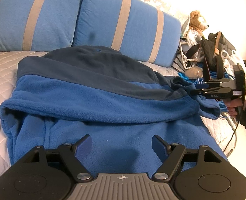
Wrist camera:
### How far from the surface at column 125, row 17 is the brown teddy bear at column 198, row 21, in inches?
28.1 inches

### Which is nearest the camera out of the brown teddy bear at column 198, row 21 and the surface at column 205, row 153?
the surface at column 205, row 153

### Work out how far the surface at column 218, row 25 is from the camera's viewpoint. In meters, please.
0.982 meters

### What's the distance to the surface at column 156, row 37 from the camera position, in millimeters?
591 millimeters

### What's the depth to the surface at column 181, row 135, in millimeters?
203 millimeters

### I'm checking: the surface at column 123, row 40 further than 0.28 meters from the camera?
yes

